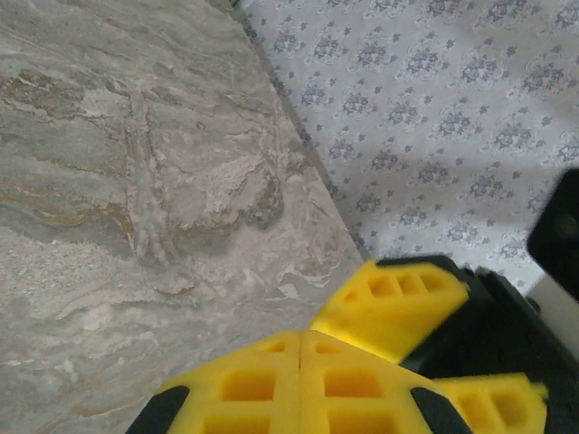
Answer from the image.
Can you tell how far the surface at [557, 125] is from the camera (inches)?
20.3 inches
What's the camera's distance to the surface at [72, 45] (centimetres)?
34.2 centimetres
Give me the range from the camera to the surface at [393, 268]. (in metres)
0.150 metres
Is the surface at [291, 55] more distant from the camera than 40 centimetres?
yep
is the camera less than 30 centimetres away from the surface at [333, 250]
nope
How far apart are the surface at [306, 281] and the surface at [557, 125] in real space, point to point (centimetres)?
43.4 centimetres
